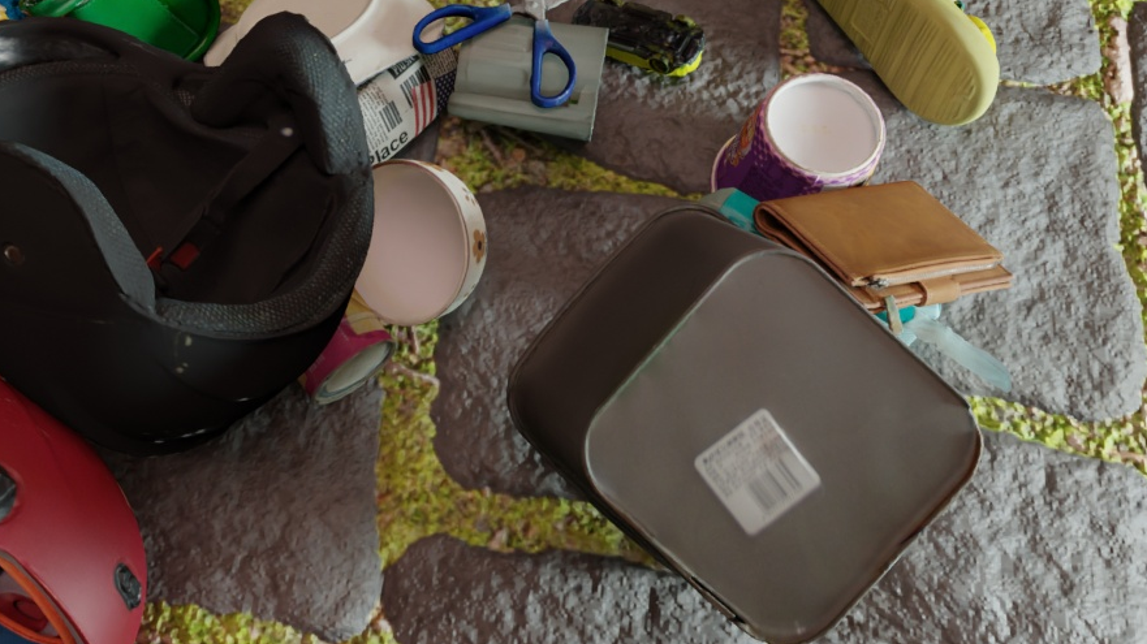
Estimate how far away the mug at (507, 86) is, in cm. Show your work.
Edge pixels: (457, 60), (601, 84)
True size ≈ 10.6 cm
Size in pixels = √((601 - 457)² + (84 - 60)²) = 146 px
Focal length ≈ 1190 px
Depth = focal length · true size / size in pixels = 1190 · 10.6 / 146 = 86.4 cm
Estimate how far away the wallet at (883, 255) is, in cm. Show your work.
Edge pixels: (754, 209), (1011, 280)
True size ≈ 16.7 cm
Size in pixels = √((1011 - 754)² + (280 - 209)²) = 267 px
Depth = focal length · true size / size in pixels = 1190 · 16.7 / 267 = 74.4 cm
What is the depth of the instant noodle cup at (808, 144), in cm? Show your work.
Edge pixels: (713, 160), (886, 131)
True size ≈ 12.4 cm
Size in pixels = √((886 - 713)² + (160 - 131)²) = 175 px
Depth = focal length · true size / size in pixels = 1190 · 12.4 / 175 = 84.3 cm
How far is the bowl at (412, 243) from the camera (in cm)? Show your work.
Edge pixels: (416, 160), (416, 326)
True size ≈ 11.4 cm
Size in pixels = 326 - 160 = 166 px
Depth = focal length · true size / size in pixels = 1190 · 11.4 / 166 = 81.7 cm
